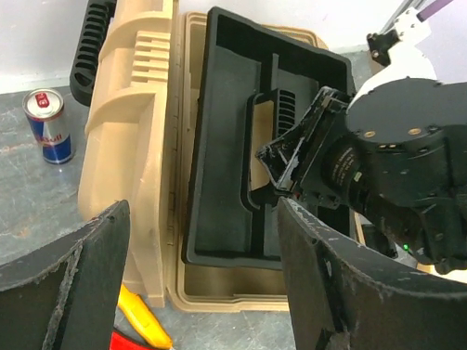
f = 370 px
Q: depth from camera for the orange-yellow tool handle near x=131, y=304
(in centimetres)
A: approximately 49.2 centimetres
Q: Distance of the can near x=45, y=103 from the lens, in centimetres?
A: approximately 49.1 centimetres
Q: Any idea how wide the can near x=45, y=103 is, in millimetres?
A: approximately 49 millimetres
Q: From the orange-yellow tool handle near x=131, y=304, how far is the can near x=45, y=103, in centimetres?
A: approximately 29.7 centimetres
